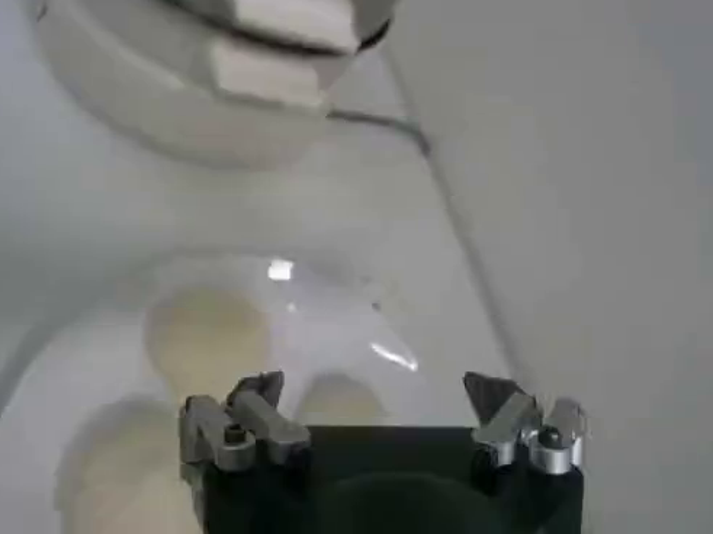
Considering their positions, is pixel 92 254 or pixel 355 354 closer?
pixel 92 254

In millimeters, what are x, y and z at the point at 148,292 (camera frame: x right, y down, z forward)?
(-143, 18, 329)

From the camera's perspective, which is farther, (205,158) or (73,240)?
(205,158)

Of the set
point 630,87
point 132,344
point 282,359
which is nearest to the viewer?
point 132,344

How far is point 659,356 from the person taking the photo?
0.406 meters

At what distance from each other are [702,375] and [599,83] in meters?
0.267

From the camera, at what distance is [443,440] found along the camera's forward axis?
0.137m

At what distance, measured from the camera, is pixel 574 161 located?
466mm

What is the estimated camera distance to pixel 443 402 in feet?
1.338

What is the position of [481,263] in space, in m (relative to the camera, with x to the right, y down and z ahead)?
(0.130, -0.003, 0.504)

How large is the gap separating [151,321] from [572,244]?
0.389 metres

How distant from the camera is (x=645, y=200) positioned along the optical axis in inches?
16.20

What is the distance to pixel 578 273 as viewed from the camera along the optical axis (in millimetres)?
473

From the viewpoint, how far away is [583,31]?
44.7cm

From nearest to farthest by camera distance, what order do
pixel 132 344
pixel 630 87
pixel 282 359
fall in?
1. pixel 132 344
2. pixel 282 359
3. pixel 630 87

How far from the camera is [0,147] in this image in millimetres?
336

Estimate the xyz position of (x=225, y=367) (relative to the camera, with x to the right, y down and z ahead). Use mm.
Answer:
(-93, 71, 338)

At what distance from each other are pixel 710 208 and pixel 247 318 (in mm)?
364

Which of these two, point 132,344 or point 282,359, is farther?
point 282,359

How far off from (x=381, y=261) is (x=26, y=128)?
0.972ft

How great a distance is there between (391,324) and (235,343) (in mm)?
136

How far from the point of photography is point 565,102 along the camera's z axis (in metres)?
0.468

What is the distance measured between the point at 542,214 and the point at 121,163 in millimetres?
398
